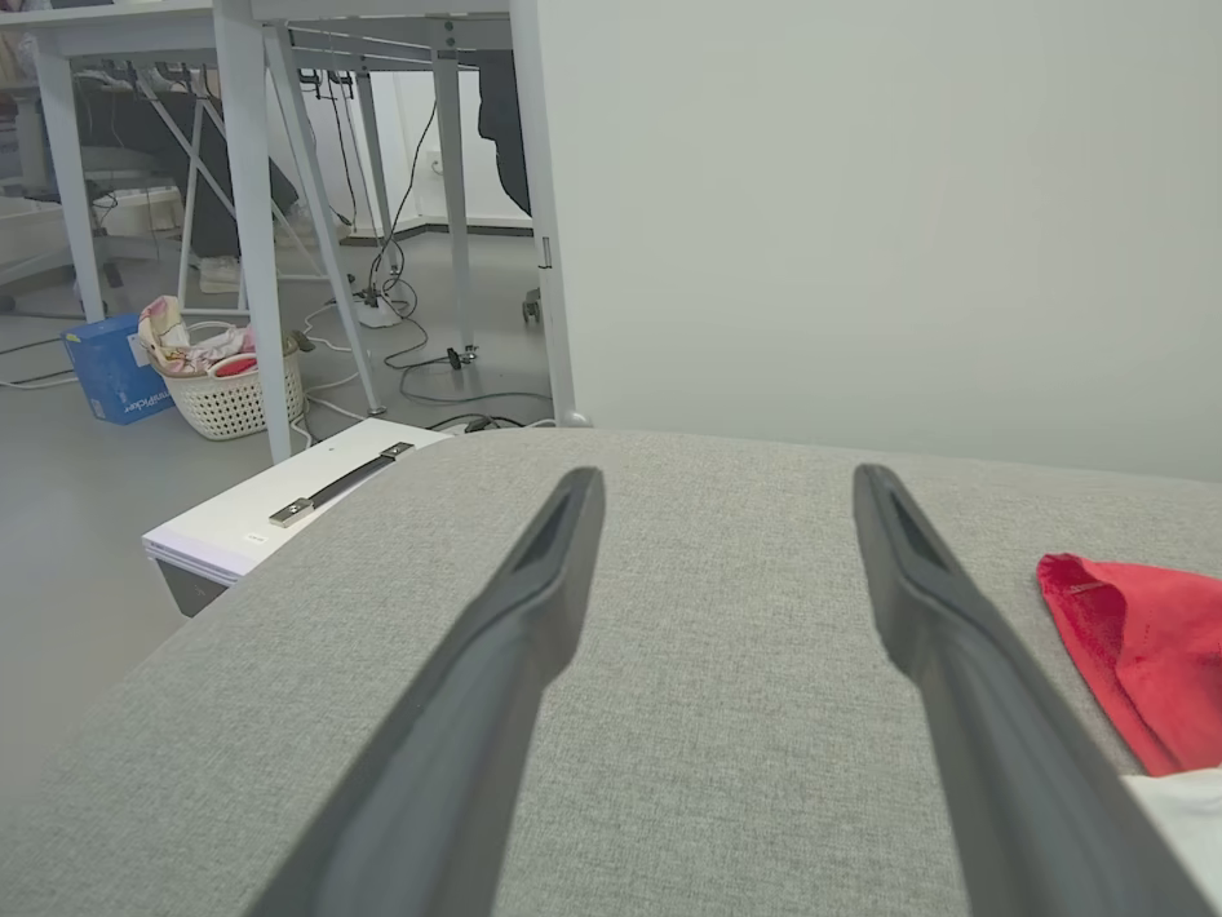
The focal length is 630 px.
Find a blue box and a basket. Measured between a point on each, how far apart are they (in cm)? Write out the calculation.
Blue box: pixel (125, 389), depth ≈ 127.1 cm
Basket: pixel (217, 402), depth ≈ 120.1 cm
Difference in the image plane ≈ 26.2 cm
Depth difference = 127.1 − 120.1 = 7.0 cm
Total distance = √(difference in the image plane² + depth difference²) = √(26.2² + 7.0²) = 27.1 cm
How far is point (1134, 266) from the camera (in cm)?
56.2
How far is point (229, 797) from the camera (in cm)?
22.9
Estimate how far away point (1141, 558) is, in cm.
33.9
